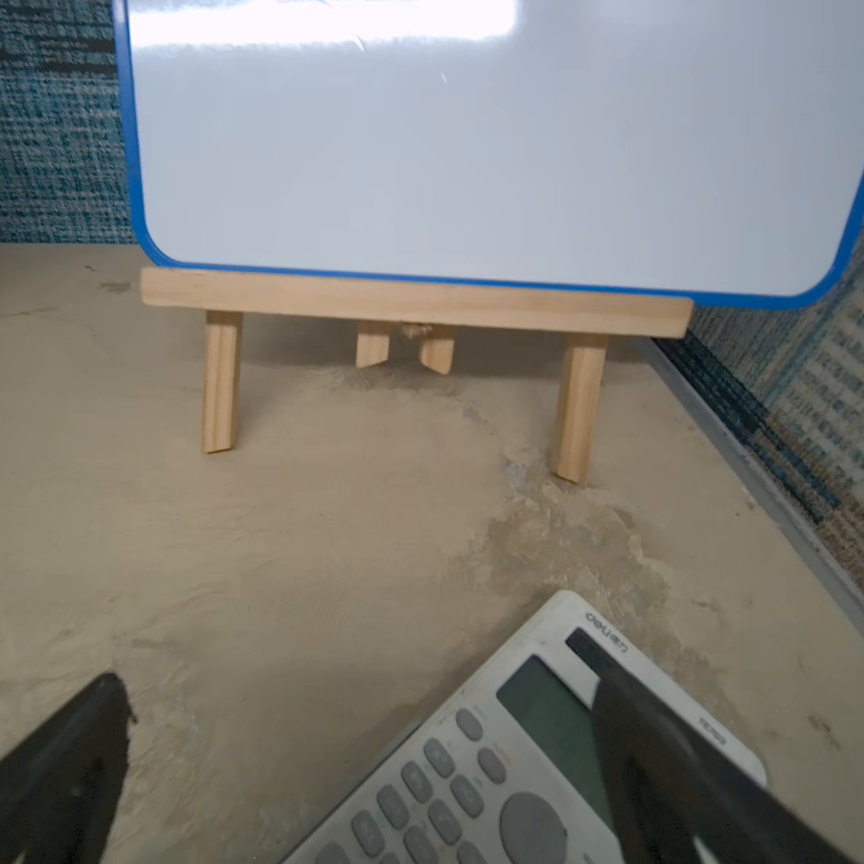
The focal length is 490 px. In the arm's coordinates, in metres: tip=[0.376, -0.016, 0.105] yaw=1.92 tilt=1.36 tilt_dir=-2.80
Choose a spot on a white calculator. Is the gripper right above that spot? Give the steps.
White calculator: pixel (489, 754)
Where the gripper would land: (353, 821)
Offset right in the image ≈ 0.042 m
Offset up in the image ≈ 0.018 m
Image right, in the arm's axes = (cos(yaw), sin(yaw)) = (cos(1.92), sin(1.92)) = (-0.342, 0.940)
Image up, in the arm's axes = (-sin(yaw), cos(yaw)) = (-0.940, -0.342)
Move = offset right · image right + offset up · image up = 0.042 · (-0.342, 0.940) + 0.018 · (-0.940, -0.342) = (-0.031, 0.033) m
Goal = tip + move = (0.376, -0.016) + (-0.031, 0.033) = (0.345, 0.017) m
Length of the move = √((-0.031)² + 0.033²) = 0.045 m
Lined up (within 0.02 m)? 0.045 ≥ 0.02, so no
